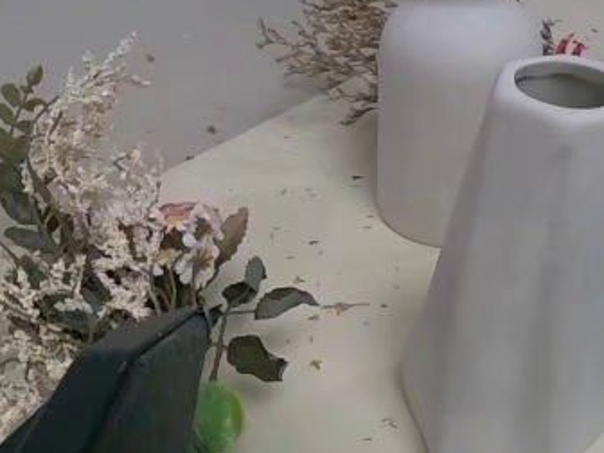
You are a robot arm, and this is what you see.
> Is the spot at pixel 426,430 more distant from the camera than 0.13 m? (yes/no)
yes
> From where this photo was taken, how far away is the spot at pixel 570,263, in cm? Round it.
19 cm
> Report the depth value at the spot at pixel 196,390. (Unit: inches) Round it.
4 in
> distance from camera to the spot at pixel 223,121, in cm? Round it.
48 cm
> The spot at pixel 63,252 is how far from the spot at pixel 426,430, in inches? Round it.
6 in
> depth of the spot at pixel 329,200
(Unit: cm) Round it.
40 cm
